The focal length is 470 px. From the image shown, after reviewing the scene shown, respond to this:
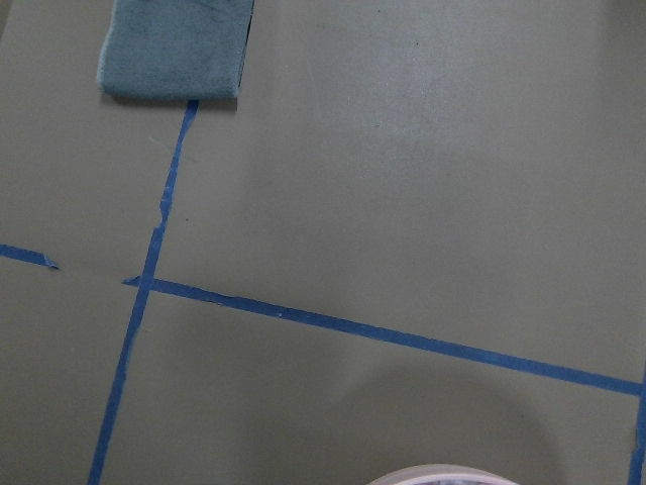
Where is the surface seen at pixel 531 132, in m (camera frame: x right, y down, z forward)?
(0.170, -0.089, 0.384)

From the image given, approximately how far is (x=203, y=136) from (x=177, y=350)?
177mm

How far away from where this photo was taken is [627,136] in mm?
380

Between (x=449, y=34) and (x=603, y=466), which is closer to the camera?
(x=603, y=466)

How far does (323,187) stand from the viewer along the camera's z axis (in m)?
0.385

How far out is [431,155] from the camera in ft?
1.263

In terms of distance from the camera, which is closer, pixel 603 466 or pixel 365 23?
pixel 603 466

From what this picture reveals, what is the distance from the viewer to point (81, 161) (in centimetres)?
39.6

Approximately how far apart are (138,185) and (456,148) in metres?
0.267

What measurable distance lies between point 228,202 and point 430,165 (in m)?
0.169

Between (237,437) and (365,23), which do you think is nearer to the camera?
(237,437)

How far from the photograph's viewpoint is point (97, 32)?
410 mm

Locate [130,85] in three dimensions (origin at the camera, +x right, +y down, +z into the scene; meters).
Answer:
(-0.160, -0.129, 0.386)

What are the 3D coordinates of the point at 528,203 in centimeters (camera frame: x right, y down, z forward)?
(16.5, -3.0, 37.7)

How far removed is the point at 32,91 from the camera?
406 mm

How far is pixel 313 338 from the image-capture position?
1.216 ft

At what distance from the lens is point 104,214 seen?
0.390 m

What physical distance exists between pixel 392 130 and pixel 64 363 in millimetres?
328

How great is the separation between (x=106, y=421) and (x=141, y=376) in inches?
1.76

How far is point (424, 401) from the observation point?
361 millimetres

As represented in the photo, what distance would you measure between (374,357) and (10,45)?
416mm
